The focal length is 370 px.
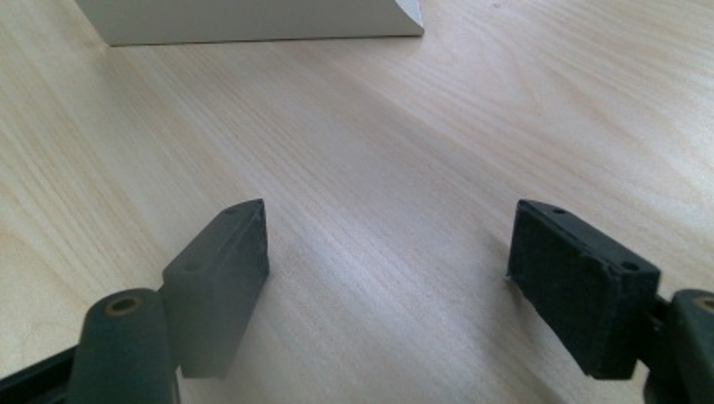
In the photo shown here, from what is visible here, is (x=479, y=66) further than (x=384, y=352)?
Yes

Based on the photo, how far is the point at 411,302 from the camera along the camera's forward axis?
101mm

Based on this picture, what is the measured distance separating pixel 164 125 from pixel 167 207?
1.43 inches

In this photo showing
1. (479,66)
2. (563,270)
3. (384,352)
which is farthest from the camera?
(479,66)

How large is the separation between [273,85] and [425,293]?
9.8cm

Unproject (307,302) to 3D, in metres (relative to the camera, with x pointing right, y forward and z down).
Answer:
(-0.014, 0.102, 0.028)

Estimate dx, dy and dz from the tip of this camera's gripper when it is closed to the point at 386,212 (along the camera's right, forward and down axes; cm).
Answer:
(0.1, 0.3, -0.3)

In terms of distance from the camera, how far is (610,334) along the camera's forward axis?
0.063 metres

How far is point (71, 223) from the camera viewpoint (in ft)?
0.375

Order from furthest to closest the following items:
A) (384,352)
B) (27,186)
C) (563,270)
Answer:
(27,186), (384,352), (563,270)

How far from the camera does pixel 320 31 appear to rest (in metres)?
0.155

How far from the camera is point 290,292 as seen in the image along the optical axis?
10.3cm

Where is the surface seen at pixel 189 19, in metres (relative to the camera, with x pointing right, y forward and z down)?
(-0.068, 0.149, -0.075)

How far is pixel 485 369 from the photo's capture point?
9.3 cm

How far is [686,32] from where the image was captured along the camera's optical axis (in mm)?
158

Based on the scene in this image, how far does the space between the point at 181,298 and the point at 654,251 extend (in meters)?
0.127

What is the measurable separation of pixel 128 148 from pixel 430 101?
111 millimetres

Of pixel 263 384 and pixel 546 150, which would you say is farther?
pixel 546 150

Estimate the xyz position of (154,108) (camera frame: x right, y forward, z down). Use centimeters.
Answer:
(-7.7, 13.9, -3.6)

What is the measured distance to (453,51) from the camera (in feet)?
0.504

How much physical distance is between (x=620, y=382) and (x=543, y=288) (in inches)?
1.09

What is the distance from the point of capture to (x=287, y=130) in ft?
0.436

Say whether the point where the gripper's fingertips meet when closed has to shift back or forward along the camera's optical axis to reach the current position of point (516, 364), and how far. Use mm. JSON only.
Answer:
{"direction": "back", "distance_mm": 19}

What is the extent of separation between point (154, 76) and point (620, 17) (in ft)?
0.672

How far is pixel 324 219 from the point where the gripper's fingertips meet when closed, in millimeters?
19

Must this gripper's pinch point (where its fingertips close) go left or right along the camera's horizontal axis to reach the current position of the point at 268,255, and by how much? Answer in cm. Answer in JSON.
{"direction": "left", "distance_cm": 3.5}

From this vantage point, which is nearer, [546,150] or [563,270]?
[563,270]
